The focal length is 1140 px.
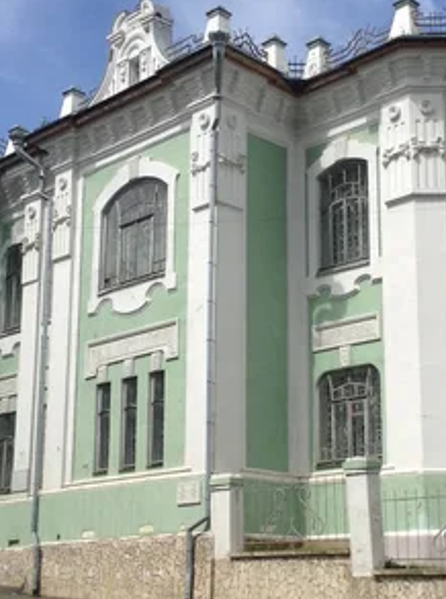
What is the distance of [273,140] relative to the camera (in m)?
22.7

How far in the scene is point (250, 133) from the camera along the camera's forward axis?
22.2 meters

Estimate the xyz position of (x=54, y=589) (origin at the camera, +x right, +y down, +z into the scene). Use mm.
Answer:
(-3261, 5616, 21947)

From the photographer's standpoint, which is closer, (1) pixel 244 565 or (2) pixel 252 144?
(1) pixel 244 565

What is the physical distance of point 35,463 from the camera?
2367cm

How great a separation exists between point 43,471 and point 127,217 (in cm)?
553

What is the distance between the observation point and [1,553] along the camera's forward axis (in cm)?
2388

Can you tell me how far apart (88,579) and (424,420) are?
7.05 m

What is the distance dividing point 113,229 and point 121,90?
287 cm

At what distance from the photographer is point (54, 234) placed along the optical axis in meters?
24.9

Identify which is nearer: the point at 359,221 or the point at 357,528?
the point at 357,528

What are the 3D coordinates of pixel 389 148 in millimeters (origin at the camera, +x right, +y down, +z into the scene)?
(3041, -2759, 20710)

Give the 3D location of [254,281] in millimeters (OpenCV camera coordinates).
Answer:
(605, -349, 21633)

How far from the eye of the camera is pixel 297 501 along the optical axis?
20813mm

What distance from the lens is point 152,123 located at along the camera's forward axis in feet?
75.9

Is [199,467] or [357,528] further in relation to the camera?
[199,467]

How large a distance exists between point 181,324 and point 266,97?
4.82 metres

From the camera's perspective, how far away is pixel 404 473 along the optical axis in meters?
18.9

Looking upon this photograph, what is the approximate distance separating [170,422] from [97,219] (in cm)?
525

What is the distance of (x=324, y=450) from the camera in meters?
21.1

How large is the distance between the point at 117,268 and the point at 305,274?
4.08 metres
